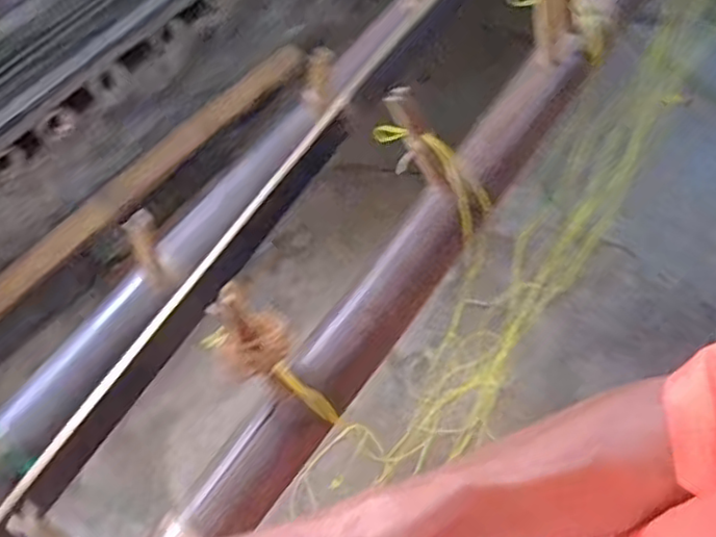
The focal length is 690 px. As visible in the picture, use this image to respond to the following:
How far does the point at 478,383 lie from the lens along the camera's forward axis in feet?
4.29

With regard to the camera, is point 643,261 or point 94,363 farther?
point 643,261

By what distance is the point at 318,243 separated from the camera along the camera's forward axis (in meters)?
1.50

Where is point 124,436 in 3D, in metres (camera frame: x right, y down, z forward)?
(-0.459, 0.330, 1.363)

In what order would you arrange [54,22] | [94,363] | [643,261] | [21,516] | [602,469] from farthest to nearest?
[643,261], [54,22], [94,363], [21,516], [602,469]

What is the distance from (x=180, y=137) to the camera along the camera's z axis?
62.36 inches

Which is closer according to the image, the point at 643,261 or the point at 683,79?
the point at 643,261

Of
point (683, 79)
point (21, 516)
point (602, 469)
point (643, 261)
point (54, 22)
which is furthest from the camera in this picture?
point (683, 79)

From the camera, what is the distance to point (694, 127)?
1.55 metres

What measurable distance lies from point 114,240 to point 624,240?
1082 millimetres

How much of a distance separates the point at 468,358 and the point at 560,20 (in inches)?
33.14

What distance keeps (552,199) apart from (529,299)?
21.3 centimetres

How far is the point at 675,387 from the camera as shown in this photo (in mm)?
329

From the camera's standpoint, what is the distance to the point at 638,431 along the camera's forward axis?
0.32 m

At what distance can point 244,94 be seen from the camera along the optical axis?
164.9 cm

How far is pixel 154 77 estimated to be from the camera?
1475 millimetres

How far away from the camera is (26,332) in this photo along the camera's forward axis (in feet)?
4.72

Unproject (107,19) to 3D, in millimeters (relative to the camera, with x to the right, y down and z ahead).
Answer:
(-481, -479, 1335)

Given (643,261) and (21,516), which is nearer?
(21,516)

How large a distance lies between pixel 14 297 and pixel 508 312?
994mm

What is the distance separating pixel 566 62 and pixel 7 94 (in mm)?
1097

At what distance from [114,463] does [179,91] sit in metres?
0.80

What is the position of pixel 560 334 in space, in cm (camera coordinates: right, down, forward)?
(39.1, 12.8, 134.0)
